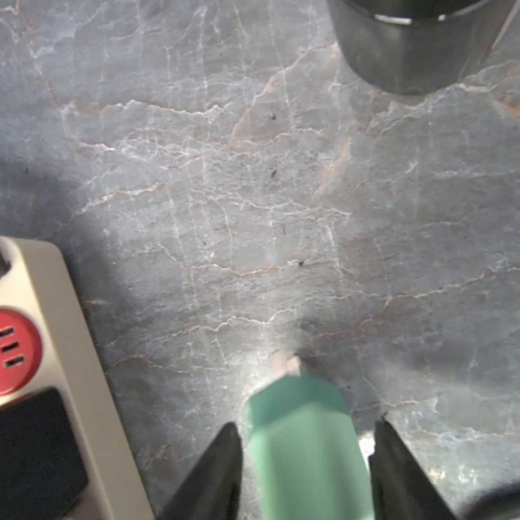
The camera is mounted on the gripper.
depth of the beige power strip: 0.144 m
wrist-cam gripper alignment to the beige power strip: Left by 0.126 m, up by 0.015 m
